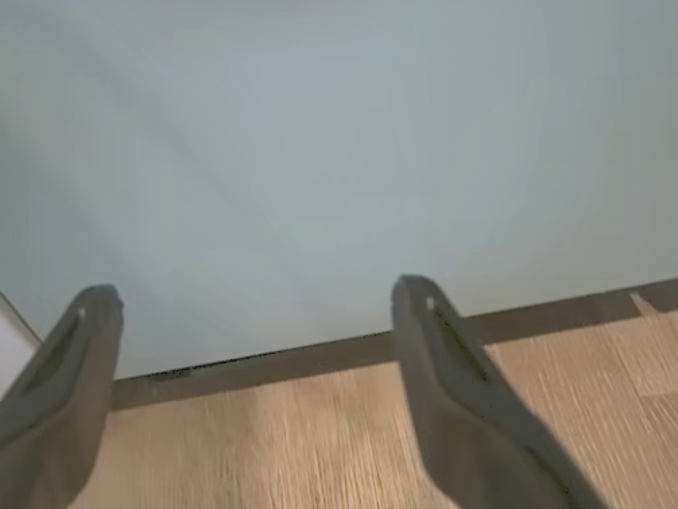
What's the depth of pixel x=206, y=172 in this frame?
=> 29.0 cm
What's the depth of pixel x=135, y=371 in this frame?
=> 42.1 cm
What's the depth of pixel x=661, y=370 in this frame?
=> 50.0 cm
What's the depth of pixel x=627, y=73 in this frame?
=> 29.0 cm
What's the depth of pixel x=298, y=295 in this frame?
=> 38.1 cm
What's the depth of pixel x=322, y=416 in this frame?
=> 49.4 cm
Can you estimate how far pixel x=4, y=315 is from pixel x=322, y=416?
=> 23.9 cm
